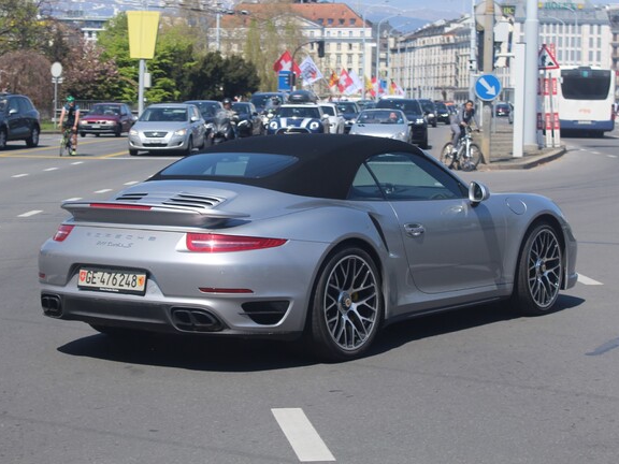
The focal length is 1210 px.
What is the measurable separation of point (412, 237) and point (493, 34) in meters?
24.8

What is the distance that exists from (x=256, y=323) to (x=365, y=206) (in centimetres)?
119

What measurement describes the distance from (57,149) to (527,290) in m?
31.5

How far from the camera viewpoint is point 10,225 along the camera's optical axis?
1586 cm

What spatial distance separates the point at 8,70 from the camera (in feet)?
211

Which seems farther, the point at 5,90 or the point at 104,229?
the point at 5,90

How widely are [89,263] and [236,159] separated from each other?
1314 millimetres

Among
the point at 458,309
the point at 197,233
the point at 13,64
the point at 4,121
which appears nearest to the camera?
the point at 197,233

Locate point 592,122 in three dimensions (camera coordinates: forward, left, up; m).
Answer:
(55.38, -12.94, 4.98)

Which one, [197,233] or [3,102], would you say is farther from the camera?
[3,102]

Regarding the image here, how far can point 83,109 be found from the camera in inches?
2696

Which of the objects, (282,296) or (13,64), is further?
(13,64)

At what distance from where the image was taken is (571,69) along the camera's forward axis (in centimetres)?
5560

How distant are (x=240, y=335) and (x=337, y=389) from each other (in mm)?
632

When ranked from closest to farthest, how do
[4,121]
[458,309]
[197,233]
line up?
[197,233], [458,309], [4,121]

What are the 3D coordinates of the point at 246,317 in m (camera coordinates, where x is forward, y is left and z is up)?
(6.71, 0.35, -0.47)

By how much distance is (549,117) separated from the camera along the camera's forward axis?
40.2 m

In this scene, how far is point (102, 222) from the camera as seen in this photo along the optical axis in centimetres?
707

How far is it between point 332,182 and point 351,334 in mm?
951

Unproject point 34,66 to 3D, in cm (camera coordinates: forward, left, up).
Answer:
(6467, 1460, 883)

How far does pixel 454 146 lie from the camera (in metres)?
30.2

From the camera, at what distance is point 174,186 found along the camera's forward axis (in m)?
7.31

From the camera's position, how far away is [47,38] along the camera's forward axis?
71.0 metres
